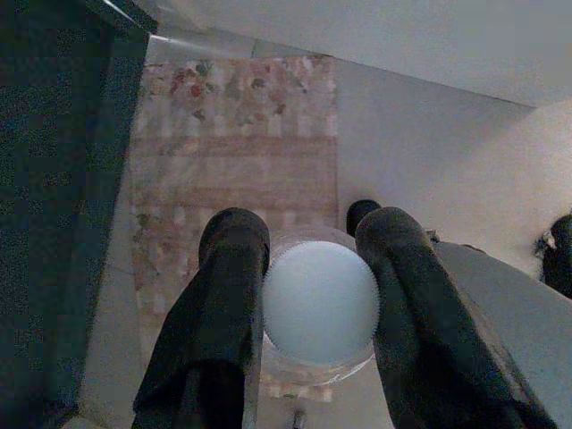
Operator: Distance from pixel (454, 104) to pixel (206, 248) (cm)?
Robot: 59.3 cm
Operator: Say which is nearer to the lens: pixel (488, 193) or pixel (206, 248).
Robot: Pixel (206, 248)
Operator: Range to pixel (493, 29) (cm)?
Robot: 35.6 cm
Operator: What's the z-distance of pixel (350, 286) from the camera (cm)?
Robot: 8.1 cm
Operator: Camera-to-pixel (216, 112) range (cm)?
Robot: 63.5 cm
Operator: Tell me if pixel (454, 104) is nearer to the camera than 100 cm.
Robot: Yes
